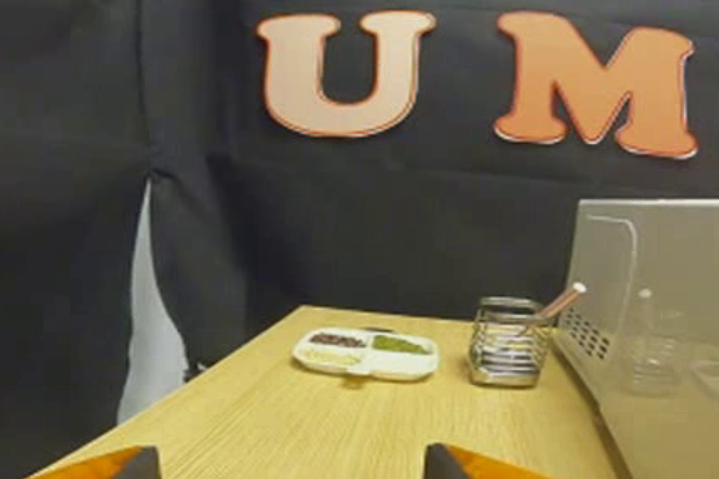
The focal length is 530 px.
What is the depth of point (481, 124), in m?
0.85
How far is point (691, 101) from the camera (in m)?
0.70
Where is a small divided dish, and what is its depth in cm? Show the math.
Pixel: (364, 352)
Opposite edges: (294, 347), (439, 360)
Apparent size = √((439 − 294)² + (360 − 347)²) = 146 px
Physical size ≈ 17.3 cm
Depth = focal length × physical size / apparent size = 530 × 17.3 / 146 = 62.8 cm
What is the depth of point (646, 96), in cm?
74.0
